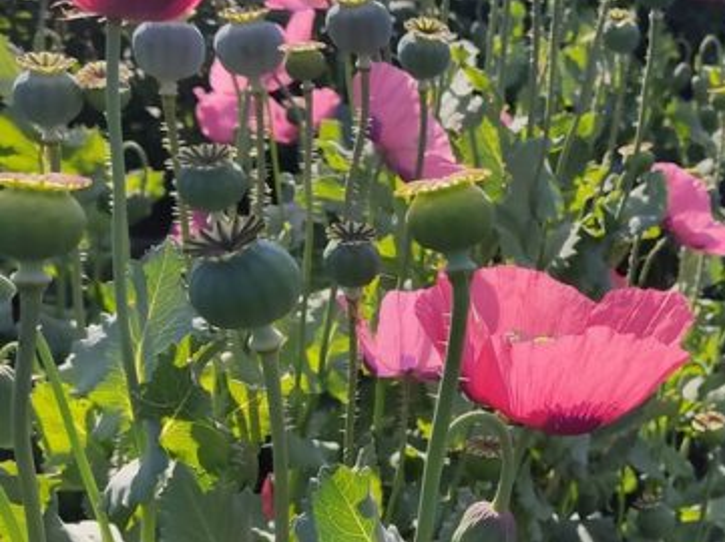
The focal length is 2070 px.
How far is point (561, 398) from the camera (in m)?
0.810
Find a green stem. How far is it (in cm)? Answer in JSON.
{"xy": [29, 470], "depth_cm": 69.8}
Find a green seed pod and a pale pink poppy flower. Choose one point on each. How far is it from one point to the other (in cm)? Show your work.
Green seed pod: at (242, 276), depth ~ 70.5 cm
Pale pink poppy flower: at (561, 348), depth ~ 79.1 cm
Gap in the image plane ~ 11.1 cm
Depth gap = 79.1 - 70.5 = 8.6 cm
Distance = sqrt(gap in the image plane**2 + depth gap**2) = sqrt(11.1**2 + 8.6**2) = 14.0 cm
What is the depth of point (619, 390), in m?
0.809
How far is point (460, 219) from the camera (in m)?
0.701
